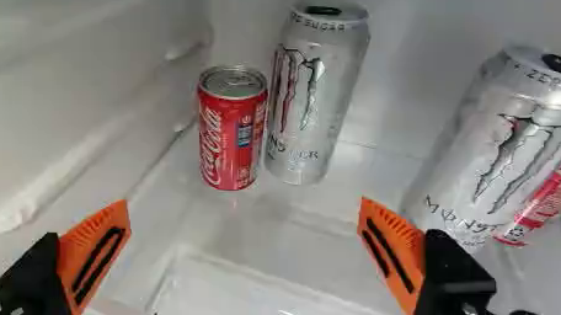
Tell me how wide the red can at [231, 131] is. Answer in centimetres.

5.2

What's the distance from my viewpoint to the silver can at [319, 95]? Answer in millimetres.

218

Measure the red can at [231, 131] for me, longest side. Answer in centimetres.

10.6

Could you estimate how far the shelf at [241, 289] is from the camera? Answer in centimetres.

36.8

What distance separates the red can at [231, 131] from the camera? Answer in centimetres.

22.2

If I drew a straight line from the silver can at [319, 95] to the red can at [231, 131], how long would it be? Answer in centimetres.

7.0

